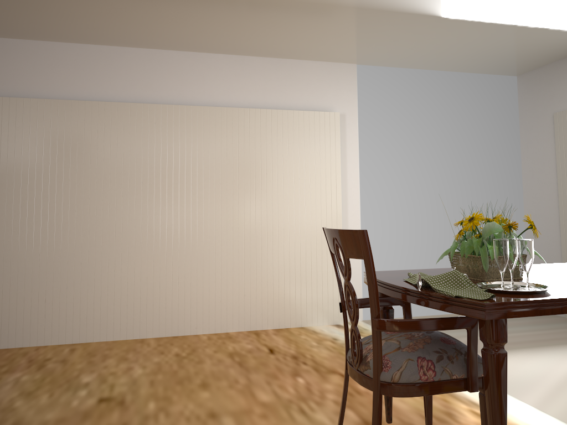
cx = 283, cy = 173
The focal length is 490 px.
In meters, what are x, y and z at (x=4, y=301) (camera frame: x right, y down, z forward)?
(-2.14, 0.99, 3.76)

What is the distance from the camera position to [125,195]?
4050mm

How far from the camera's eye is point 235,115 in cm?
434

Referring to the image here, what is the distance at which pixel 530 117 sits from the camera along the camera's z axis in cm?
506

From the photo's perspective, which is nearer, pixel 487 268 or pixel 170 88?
pixel 487 268

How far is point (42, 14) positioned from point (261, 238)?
2.43m

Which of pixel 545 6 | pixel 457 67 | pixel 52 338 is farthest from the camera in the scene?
pixel 457 67

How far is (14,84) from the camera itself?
3970mm

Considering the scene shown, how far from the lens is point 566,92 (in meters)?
4.63

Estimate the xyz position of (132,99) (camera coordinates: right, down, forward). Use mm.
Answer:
(-1294, -631, 4198)

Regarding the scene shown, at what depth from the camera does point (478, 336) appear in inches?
155

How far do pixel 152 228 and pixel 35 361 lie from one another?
1.26m

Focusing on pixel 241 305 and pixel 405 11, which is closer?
pixel 405 11

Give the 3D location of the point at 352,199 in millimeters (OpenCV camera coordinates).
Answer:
(658, 248, 4638)

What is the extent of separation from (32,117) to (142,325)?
189cm

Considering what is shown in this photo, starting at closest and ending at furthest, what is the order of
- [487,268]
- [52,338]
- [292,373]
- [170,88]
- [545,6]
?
[487,268]
[292,373]
[545,6]
[52,338]
[170,88]

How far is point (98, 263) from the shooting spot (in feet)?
13.0

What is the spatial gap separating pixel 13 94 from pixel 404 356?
3.78m

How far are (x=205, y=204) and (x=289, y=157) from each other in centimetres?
86

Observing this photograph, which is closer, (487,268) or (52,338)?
(487,268)

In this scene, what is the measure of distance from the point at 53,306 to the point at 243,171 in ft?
6.10

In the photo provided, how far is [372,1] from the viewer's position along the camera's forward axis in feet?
11.1

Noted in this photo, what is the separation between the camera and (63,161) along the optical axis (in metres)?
3.95
